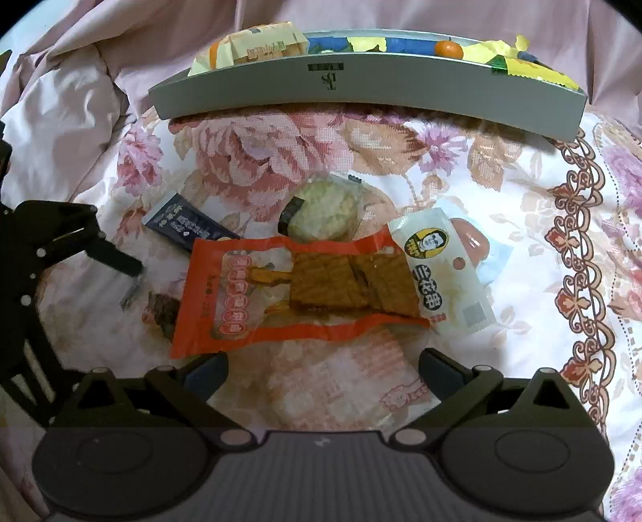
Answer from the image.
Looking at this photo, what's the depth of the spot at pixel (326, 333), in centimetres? approximately 14.4 centimetres
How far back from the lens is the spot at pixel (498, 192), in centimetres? approximately 18.1 centimetres
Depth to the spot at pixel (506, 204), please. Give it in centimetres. approximately 18.2 centimetres
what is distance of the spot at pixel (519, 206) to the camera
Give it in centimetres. approximately 17.9 centimetres
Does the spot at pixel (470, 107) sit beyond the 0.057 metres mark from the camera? yes
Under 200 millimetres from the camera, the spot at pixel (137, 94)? no
